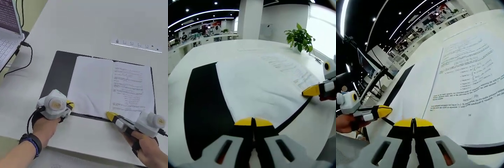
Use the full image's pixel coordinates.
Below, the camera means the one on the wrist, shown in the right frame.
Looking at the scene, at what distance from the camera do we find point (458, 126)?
0.229 ft

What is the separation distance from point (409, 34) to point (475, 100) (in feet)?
20.27

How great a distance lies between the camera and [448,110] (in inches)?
3.78

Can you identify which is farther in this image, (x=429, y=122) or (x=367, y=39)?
(x=367, y=39)

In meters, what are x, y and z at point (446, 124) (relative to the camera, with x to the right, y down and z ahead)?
(0.035, 0.050, 0.082)

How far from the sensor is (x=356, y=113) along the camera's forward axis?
15.6 centimetres

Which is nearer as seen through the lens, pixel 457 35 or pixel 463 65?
pixel 463 65

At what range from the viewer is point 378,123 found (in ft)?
0.80

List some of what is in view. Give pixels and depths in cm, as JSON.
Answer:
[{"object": "printed page", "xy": [467, 95], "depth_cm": 8.9}]

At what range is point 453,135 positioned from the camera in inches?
2.57

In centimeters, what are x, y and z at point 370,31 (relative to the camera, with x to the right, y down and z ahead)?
(-217.7, -244.1, 234.0)

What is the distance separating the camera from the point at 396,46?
489.4 centimetres

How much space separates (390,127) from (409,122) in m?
0.12

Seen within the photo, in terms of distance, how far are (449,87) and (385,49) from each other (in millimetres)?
5832

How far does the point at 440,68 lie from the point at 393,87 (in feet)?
1.02

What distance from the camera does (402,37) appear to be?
4.89 m

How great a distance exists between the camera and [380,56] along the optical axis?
396.5 cm

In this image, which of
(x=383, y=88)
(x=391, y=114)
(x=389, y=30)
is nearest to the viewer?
(x=391, y=114)
